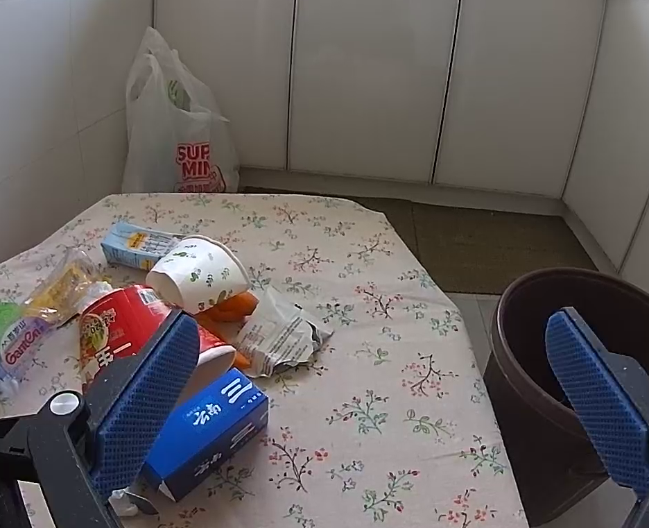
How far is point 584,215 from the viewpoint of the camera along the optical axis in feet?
3.22

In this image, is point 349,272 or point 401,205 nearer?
point 349,272

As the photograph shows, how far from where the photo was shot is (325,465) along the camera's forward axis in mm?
315

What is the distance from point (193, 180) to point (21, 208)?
438 millimetres

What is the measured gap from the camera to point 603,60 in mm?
845

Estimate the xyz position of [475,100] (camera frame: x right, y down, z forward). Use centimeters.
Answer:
(38.7, -41.6, 100.0)

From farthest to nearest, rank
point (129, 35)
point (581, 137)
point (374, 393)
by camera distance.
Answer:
1. point (581, 137)
2. point (129, 35)
3. point (374, 393)

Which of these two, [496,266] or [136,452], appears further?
[496,266]

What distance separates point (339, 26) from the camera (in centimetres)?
93.1

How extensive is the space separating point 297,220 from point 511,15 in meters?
0.77

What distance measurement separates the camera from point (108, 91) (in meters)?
0.86

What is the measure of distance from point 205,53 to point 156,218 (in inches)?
24.57

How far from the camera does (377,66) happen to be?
0.98 meters

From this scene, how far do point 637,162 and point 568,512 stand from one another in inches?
28.48

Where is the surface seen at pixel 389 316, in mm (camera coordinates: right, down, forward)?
(70, 58, 464)

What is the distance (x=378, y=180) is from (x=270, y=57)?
17.74 inches

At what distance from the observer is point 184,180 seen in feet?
3.22

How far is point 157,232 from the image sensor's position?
1.670ft

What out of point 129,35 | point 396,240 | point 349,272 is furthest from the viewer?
point 129,35

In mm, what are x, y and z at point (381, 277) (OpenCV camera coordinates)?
(69, 17, 516)

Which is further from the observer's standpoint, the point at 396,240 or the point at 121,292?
the point at 396,240

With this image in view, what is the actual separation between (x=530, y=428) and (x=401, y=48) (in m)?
0.91

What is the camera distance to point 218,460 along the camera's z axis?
29.3 cm
